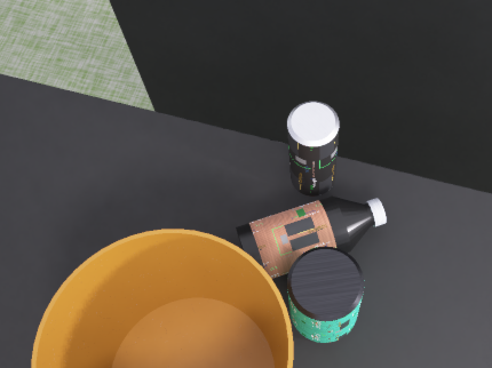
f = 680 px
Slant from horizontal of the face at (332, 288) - 0°
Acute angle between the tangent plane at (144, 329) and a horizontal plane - 0°
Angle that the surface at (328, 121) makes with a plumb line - 88°
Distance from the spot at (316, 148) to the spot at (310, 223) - 8.4 centimeters
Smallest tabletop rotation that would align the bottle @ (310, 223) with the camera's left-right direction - 17°
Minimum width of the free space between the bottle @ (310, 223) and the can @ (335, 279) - 0.7 centimeters
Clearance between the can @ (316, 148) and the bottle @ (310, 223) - 1.9 centimeters
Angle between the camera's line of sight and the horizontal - 65°
